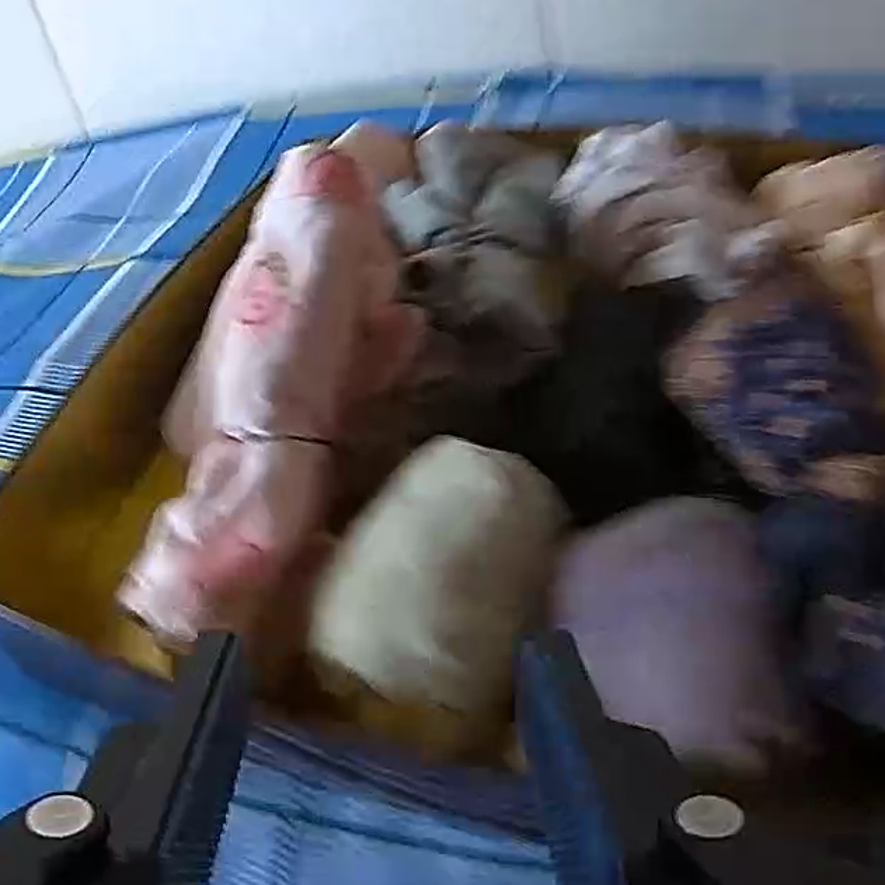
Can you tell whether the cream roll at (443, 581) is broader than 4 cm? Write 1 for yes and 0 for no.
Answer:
1
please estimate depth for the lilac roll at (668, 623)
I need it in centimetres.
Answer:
18.7 cm, roughly.
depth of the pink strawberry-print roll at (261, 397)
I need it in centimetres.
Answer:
About 24.5 cm from the camera.
